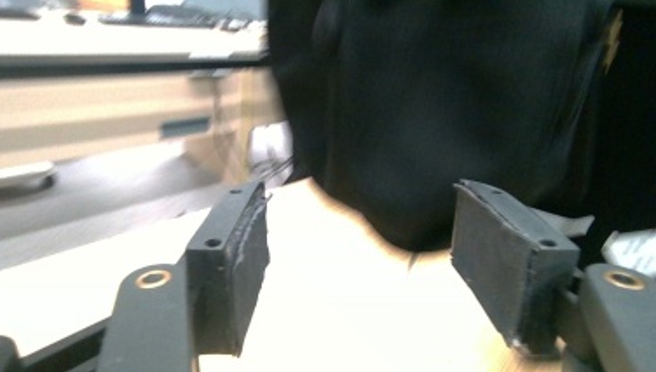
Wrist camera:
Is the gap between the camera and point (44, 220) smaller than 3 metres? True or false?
true
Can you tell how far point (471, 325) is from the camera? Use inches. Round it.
18 inches
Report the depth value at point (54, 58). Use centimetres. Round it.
100 centimetres
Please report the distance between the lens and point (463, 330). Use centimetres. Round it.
44 centimetres
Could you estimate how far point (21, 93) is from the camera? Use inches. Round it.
44 inches
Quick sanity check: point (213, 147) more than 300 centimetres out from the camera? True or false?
false
